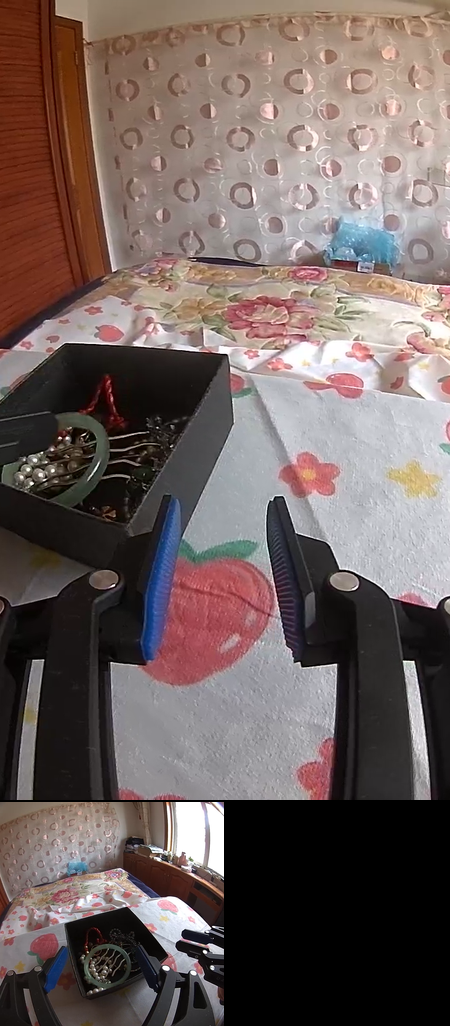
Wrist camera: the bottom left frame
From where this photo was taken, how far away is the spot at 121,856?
199.3 centimeters from the camera.

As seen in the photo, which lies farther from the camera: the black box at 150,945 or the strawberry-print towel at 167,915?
The strawberry-print towel, it's more distant.

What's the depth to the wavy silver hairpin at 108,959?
15.9 centimeters from the camera.

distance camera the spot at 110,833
Approximately 157.2 centimeters.

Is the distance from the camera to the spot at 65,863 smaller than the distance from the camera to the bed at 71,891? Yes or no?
no

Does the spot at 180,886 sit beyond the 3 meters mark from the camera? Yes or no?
no

